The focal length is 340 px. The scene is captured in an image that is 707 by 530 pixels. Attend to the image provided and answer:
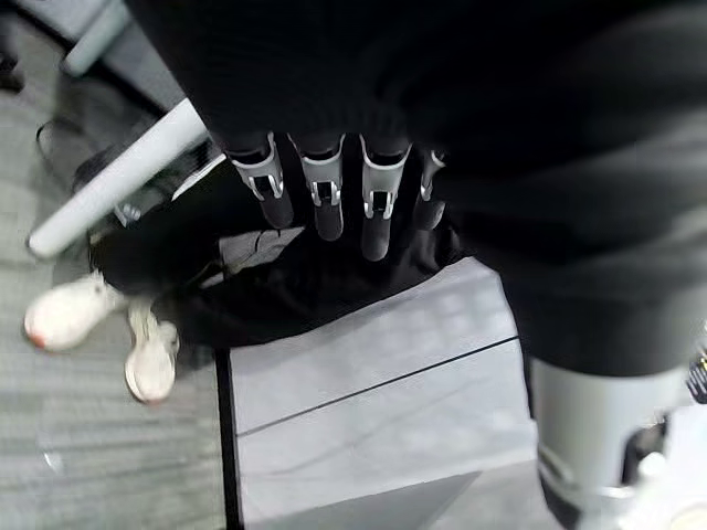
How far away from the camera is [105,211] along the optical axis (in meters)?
0.620

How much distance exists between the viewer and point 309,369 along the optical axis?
0.809 meters

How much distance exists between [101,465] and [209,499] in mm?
266

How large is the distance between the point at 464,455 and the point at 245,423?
0.507m

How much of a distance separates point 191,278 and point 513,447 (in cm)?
70.9

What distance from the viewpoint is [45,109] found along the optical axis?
78.6 centimetres

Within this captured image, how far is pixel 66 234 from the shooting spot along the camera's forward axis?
634 mm

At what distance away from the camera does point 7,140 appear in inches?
27.22

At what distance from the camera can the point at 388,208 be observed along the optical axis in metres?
0.154

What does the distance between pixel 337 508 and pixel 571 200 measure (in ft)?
2.632

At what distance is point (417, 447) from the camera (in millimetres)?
680

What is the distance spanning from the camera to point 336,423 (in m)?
0.754

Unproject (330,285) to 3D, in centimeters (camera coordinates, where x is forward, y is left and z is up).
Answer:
(63.4, 5.6, 0.2)

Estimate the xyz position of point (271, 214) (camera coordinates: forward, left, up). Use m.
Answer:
(0.146, 0.038, 0.030)

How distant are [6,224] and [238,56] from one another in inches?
34.01

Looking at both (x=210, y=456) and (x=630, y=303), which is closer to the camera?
(x=630, y=303)

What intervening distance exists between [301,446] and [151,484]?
305 millimetres

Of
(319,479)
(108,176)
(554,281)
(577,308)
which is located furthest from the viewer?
(319,479)

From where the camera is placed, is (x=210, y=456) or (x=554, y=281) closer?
(x=554, y=281)

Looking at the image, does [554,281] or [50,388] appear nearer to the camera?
[554,281]

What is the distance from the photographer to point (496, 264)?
0.078m

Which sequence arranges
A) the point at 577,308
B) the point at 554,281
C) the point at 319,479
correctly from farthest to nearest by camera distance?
1. the point at 319,479
2. the point at 554,281
3. the point at 577,308

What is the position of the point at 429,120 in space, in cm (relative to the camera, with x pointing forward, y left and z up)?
(6.7, -1.3, 3.2)
